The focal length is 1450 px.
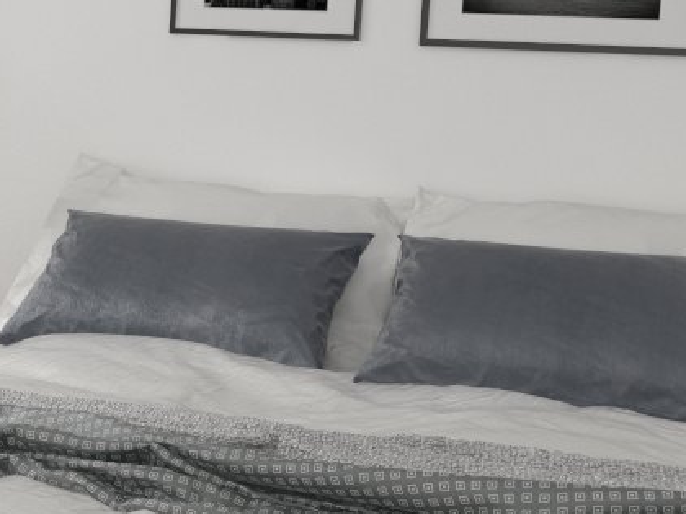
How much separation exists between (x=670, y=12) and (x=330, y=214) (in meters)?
1.00

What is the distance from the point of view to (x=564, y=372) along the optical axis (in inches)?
122

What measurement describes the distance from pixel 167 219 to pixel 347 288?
51 centimetres

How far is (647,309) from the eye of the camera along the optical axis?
10.3 feet

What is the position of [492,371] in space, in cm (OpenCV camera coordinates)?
(32, 25, 314)

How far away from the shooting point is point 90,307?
3384mm

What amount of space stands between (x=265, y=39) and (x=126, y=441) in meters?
2.03

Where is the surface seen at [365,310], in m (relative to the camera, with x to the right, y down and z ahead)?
(0.05, 0.13, 3.56)

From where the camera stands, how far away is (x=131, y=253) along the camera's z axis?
347 cm

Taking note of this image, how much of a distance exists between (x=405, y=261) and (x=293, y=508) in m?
1.45

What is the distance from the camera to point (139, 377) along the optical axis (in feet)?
10.1

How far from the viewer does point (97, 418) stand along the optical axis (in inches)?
88.5

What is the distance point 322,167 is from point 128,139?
58cm

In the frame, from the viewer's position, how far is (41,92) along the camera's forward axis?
4.14m

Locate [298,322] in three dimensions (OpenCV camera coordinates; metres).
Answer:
(-0.10, 0.15, 3.28)

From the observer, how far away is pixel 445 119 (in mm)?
3846

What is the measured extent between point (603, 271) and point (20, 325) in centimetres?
136

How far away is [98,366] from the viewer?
312 centimetres
